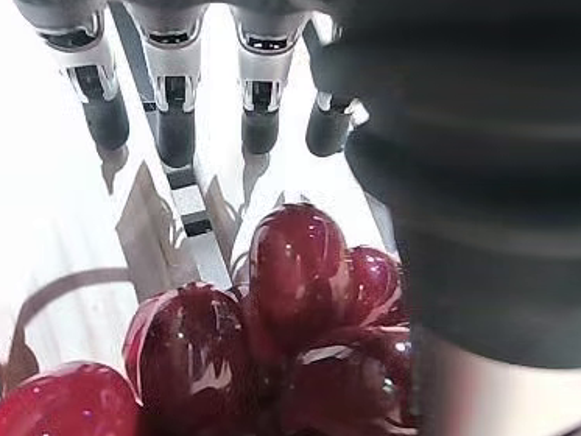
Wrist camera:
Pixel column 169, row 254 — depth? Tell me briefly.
Approximately 160 mm.
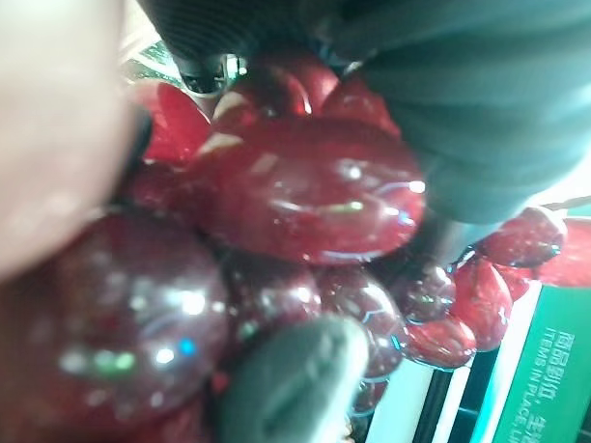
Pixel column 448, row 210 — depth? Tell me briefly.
Approximately 68 mm.
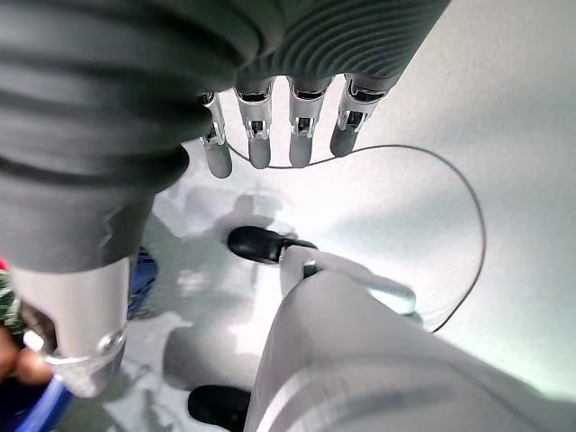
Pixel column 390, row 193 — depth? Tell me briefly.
Approximately 617 mm.
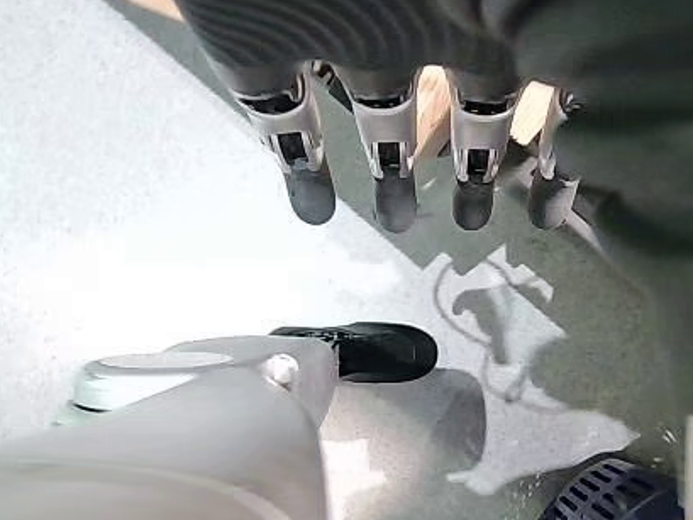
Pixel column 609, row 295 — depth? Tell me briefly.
Approximately 610 mm.
